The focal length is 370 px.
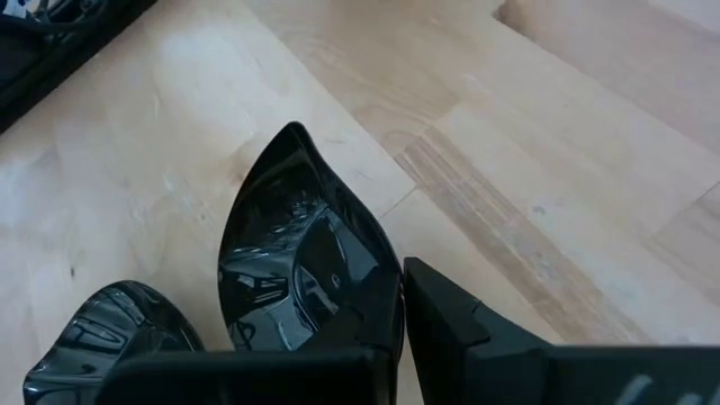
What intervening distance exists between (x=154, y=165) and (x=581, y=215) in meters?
0.245

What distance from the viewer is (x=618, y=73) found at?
0.160 meters

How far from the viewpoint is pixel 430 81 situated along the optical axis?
190mm

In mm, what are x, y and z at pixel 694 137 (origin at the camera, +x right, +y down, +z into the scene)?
(130, -27, 141)

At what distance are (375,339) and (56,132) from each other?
1.137 ft

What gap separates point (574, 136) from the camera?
15.7 cm

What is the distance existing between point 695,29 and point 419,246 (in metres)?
0.151

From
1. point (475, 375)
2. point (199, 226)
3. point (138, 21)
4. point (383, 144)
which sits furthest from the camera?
point (138, 21)

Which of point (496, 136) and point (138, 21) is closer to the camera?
point (496, 136)

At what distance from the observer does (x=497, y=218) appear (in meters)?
0.156

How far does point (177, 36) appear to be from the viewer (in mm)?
280

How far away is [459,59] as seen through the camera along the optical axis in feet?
0.621

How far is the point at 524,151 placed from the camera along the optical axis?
0.162 metres

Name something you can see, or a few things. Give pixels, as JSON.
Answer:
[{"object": "wavy-edged plate", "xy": [107, 339]}]

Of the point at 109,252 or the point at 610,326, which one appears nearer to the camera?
the point at 610,326

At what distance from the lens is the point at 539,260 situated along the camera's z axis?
5.70 inches

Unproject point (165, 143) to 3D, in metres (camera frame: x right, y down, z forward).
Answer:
(-0.131, -0.042, 0.242)

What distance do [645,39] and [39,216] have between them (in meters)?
0.381
